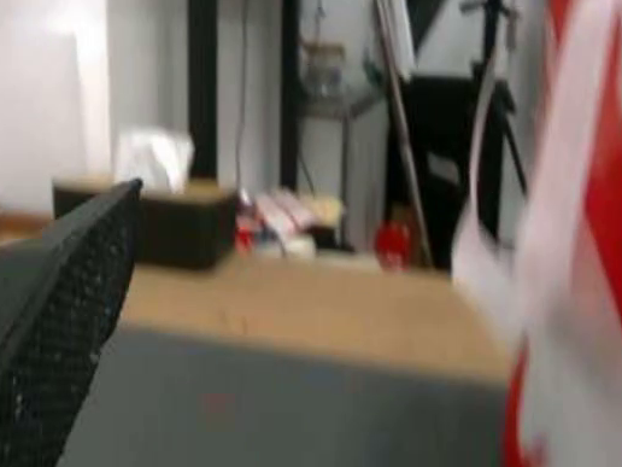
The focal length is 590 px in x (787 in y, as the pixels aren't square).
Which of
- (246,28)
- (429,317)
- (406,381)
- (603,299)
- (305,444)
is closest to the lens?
(603,299)

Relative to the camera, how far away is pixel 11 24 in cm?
89.5

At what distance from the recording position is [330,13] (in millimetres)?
2592

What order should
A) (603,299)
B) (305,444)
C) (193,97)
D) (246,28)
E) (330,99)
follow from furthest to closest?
(330,99) > (246,28) > (193,97) > (305,444) > (603,299)

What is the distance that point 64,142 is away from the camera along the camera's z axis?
0.87 m

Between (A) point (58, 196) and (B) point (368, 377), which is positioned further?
(A) point (58, 196)

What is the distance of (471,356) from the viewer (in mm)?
603

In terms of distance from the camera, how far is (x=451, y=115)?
2.54 meters

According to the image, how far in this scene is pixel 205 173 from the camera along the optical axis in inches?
40.66

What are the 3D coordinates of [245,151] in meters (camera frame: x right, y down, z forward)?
(-0.144, -0.139, 1.311)

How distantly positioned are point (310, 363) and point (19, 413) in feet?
1.68

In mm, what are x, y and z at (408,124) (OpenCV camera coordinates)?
(463, -385, 2725)

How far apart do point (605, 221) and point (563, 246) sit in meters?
0.04

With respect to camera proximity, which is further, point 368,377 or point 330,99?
point 330,99

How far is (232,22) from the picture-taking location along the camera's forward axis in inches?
45.96

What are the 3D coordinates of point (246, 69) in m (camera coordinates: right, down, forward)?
(-0.139, -0.270, 1.270)

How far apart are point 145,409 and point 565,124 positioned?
1.342ft

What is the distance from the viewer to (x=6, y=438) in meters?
0.08

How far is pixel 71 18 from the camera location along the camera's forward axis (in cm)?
86.9

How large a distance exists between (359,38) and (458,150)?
0.59 meters

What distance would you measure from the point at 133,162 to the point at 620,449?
71.1cm

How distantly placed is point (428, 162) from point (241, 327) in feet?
7.07

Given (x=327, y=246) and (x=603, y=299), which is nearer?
(x=603, y=299)
